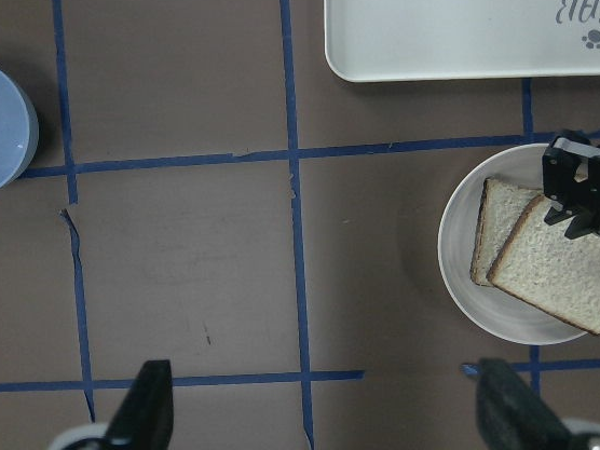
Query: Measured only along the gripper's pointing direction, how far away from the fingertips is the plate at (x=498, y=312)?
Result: 350 millimetres
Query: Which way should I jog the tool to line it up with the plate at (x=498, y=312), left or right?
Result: Right
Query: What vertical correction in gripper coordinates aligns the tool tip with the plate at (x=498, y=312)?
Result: Down by 105 millimetres
